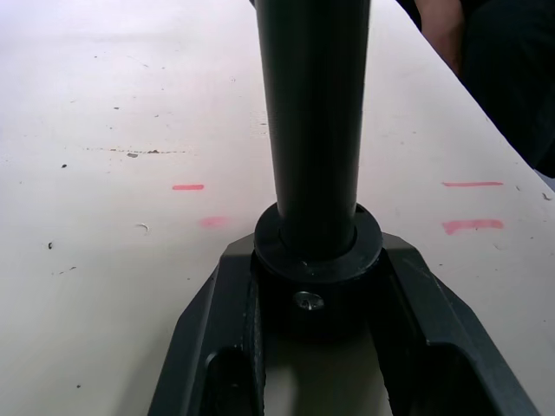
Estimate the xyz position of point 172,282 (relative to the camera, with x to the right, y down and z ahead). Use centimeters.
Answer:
(-3.0, 2.3, 10.0)

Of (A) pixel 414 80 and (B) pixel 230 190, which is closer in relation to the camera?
(B) pixel 230 190

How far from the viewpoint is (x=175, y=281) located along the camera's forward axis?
0.331 ft

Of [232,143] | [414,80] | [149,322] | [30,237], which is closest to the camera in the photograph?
[149,322]

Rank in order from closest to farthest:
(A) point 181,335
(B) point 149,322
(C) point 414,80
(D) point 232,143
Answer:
(A) point 181,335 < (B) point 149,322 < (D) point 232,143 < (C) point 414,80

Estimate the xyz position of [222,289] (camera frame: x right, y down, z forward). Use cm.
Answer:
(-1.0, 1.6, 6.6)

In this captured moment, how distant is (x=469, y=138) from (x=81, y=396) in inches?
6.75

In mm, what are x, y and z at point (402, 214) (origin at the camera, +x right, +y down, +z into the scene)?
(45, 3, 121)

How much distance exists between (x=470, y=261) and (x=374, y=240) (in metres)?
0.05

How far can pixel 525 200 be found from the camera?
125 millimetres

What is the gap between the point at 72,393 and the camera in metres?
0.08

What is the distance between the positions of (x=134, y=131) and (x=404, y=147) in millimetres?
120

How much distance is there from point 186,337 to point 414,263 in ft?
0.15

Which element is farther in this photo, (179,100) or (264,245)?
(179,100)

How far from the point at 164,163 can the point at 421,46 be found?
188 millimetres

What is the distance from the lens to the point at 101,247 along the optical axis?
0.11 m

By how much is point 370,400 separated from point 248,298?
0.04 m

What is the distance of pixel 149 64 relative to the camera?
19.8 centimetres

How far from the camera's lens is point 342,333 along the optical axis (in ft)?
0.26

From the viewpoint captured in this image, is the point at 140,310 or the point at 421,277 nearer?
the point at 421,277

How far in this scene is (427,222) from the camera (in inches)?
4.66

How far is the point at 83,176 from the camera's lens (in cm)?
13.5

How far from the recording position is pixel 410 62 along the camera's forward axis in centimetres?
20.8
